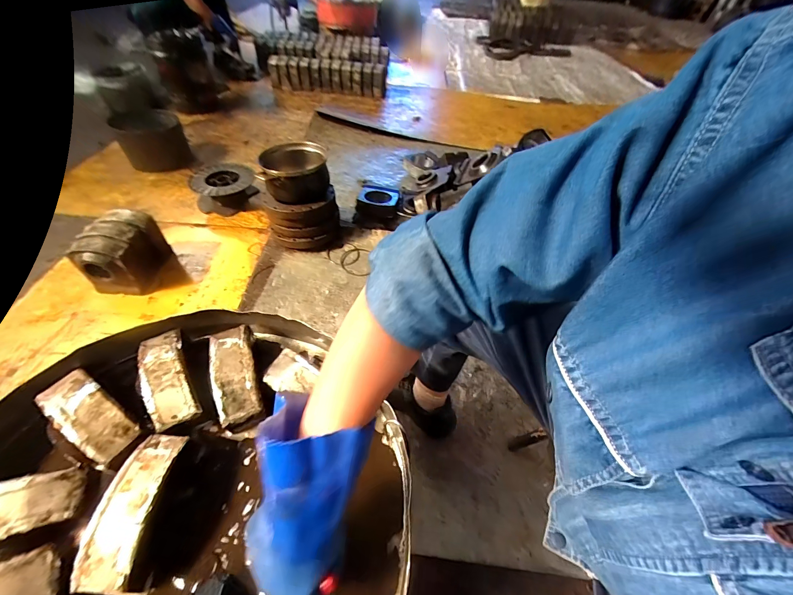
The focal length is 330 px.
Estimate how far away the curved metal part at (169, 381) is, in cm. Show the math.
Edges: (153, 337), (177, 425)
Actual size: about 13.7 cm
Size in pixels = sqrt((177 - 153)^2 + (425 - 337)^2) = 91 px
Depth = focal length * actual size / size in pixels = 330 * 13.7 / 91 = 49.7 cm
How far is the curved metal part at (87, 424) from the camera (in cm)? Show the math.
Edges: (53, 384), (121, 452)
Actual size: about 13.5 cm
Size in pixels = sqrt((121 - 53)^2 + (452 - 384)^2) = 96 px
Depth = focal length * actual size / size in pixels = 330 * 13.5 / 96 = 46.4 cm
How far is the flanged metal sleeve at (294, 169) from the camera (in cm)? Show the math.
Edges: (261, 173), (329, 173)
Actual size: about 23.7 cm
Size in pixels = 329 - 261 = 68 px
Depth = focal length * actual size / size in pixels = 330 * 23.7 / 68 = 115.0 cm
